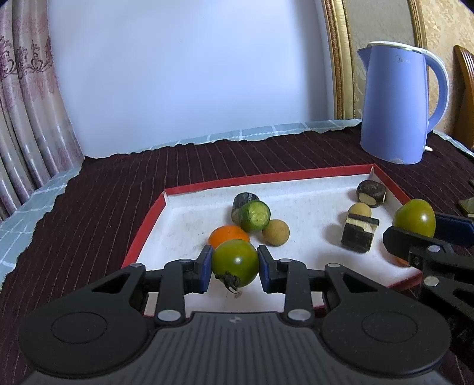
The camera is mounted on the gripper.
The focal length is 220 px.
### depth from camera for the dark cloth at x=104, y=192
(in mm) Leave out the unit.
422

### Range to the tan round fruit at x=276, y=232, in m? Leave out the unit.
0.225

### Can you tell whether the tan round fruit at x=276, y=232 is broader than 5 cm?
Nope

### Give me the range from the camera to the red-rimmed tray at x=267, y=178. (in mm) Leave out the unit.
300

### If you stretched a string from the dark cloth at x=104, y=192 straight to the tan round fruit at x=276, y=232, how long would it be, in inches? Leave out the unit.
15.1

